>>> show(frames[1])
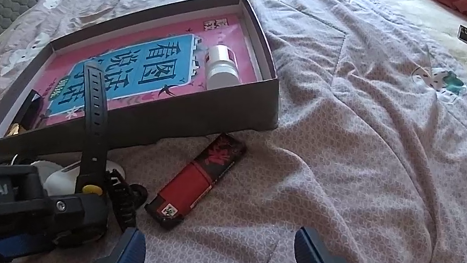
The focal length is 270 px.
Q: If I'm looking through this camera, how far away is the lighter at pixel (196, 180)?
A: 17.9cm
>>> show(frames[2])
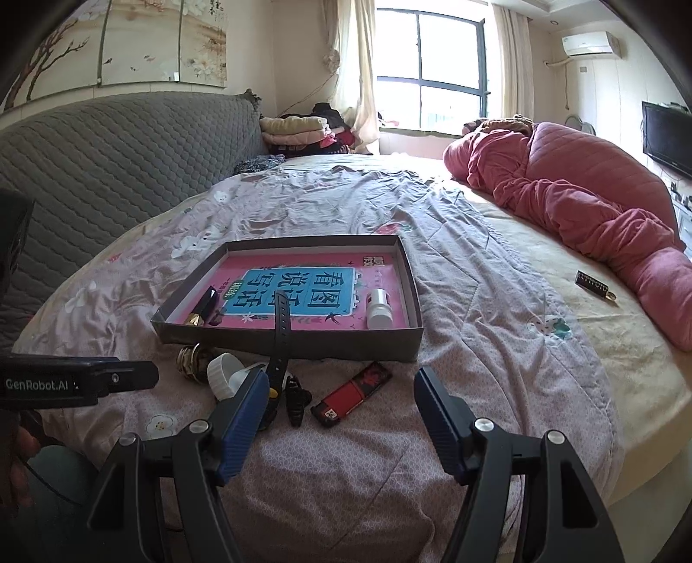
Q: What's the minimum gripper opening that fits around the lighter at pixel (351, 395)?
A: 2.4cm
